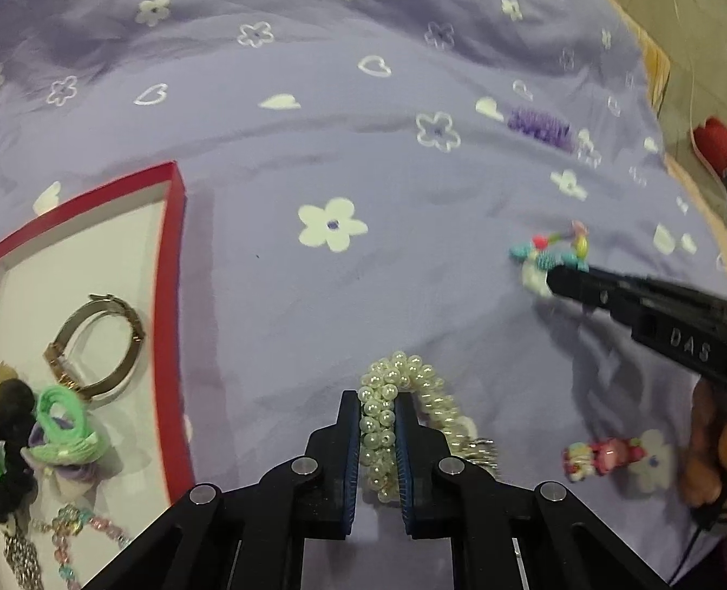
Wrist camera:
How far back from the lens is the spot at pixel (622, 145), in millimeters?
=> 454
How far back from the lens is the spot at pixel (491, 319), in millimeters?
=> 184
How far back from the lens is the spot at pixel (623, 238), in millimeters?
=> 248
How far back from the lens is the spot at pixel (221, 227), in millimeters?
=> 195
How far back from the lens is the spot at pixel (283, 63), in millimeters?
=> 291
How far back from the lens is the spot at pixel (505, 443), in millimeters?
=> 141
